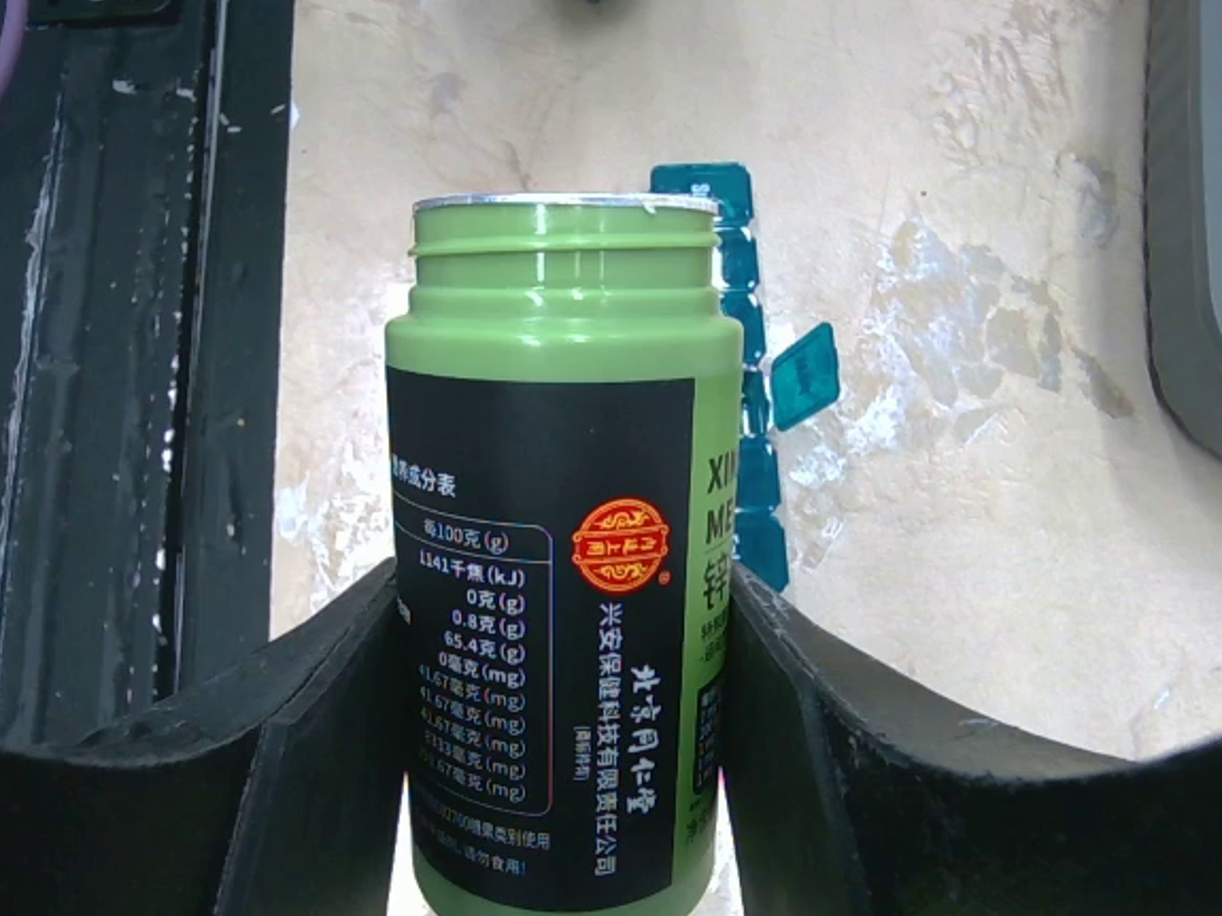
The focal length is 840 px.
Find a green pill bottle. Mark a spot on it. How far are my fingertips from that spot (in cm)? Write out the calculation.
Where the fingertips would meet: at (565, 576), depth ≈ 14.9 cm
Green pill bottle: at (564, 355), depth ≈ 9.4 cm
Ahead = object depth - fingertip depth = 9.4 - 14.9 = -5.5 cm
Right of the fingertips ≈ 0.0 cm
Down from the fingertips ≈ -3.1 cm
Total distance = sqrt(ahead^2 + right^2 + down^2) = sqrt((-5.5)^2 + 0.0^2 + (-3.1)^2) = 6.3 cm
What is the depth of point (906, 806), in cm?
6.4
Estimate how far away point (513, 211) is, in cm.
9.5
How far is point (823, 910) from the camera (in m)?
0.083
